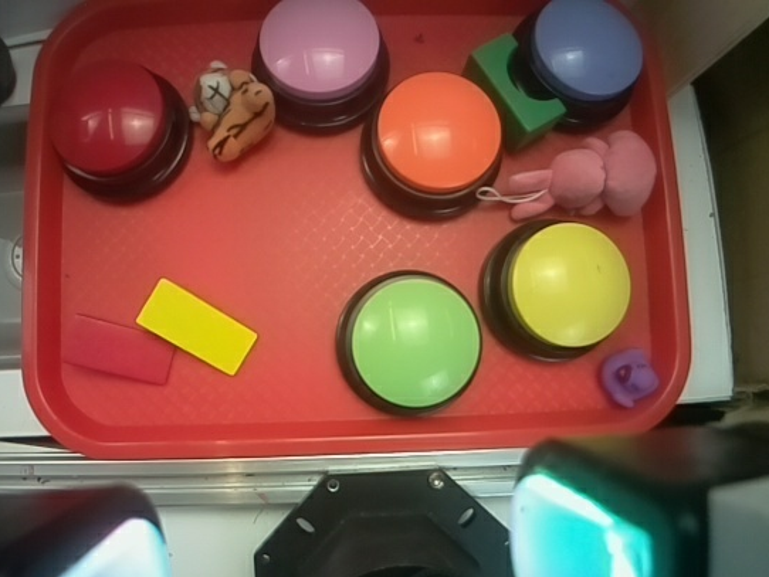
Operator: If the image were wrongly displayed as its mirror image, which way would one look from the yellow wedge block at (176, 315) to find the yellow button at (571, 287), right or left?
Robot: left
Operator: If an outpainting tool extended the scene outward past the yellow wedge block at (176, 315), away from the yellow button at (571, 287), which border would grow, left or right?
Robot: left
